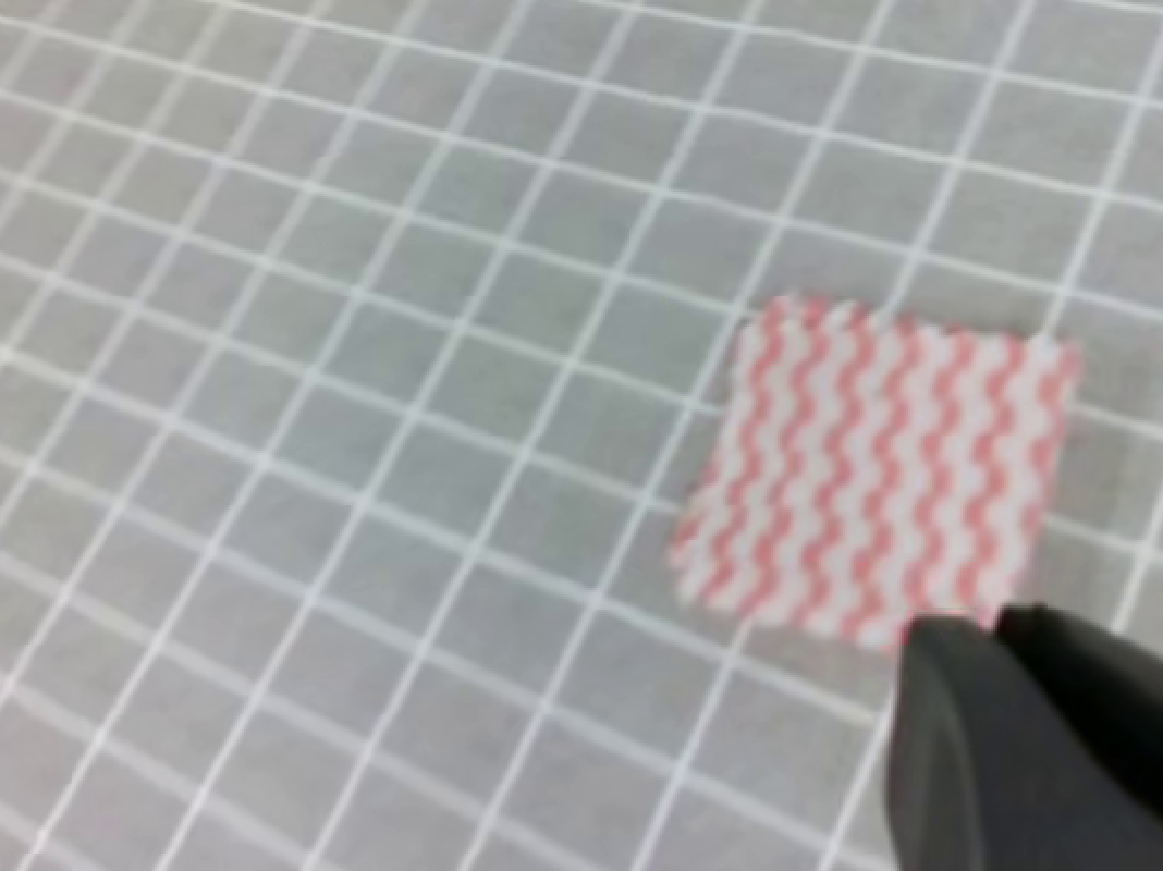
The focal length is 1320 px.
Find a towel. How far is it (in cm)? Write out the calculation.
Position in the image: (876, 473)
Edges: (716, 442), (1044, 510)
Apparent size = √((1044 − 716)² + (510 − 442)²) = 335 px
Physical size ≈ 9.9 cm
Distance from the camera = focal length × physical size / apparent size = 1320 × 9.9 / 335 = 39.0 cm
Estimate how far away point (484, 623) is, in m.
0.435
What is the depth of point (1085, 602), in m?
0.375
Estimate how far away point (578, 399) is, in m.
0.460
